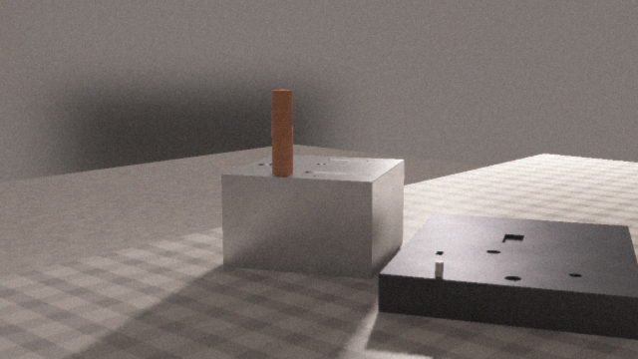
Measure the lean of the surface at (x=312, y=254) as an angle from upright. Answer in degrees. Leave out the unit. 0
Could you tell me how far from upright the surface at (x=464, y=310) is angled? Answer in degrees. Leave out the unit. 0
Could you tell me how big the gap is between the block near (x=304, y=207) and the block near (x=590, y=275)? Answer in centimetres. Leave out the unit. 2.2
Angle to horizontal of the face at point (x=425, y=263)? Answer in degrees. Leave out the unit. 0
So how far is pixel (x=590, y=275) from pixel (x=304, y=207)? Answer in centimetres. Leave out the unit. 20.6
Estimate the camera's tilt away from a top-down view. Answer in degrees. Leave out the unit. 80
